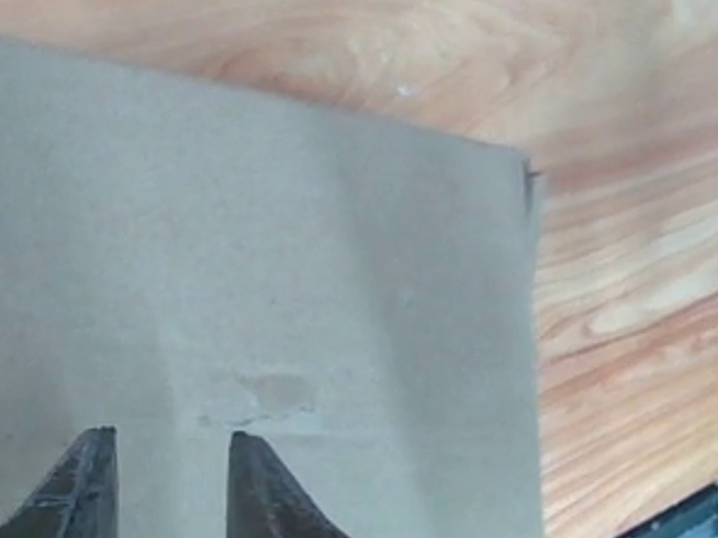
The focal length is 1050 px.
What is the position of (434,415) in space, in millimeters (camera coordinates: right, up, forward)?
(15, -30, 221)

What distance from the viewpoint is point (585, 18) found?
347mm

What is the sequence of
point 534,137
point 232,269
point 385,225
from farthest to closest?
point 534,137, point 385,225, point 232,269

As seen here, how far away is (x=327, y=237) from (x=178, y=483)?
0.190ft

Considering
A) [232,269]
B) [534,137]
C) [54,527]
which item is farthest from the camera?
[534,137]

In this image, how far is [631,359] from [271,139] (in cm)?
20.7

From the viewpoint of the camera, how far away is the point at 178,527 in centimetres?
17.6

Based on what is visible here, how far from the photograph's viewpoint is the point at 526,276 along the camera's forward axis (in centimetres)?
24.6

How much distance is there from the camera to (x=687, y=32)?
381mm

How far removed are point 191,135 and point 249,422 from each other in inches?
2.09

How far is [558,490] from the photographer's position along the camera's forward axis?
351 millimetres

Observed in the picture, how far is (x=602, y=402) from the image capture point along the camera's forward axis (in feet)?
1.190

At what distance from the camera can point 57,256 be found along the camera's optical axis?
0.551 ft

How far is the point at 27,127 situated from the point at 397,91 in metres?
0.146

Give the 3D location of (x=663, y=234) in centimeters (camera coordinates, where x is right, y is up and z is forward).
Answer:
(10.1, 1.1, 38.0)

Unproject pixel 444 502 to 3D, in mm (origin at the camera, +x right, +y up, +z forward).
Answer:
(17, -48, 219)

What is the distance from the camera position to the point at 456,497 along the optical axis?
0.727ft

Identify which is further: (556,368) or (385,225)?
(556,368)

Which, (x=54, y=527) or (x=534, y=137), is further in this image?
(x=534, y=137)

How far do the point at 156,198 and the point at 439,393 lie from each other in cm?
7.5

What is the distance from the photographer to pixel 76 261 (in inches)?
6.72

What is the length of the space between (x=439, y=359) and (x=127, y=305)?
0.074 meters
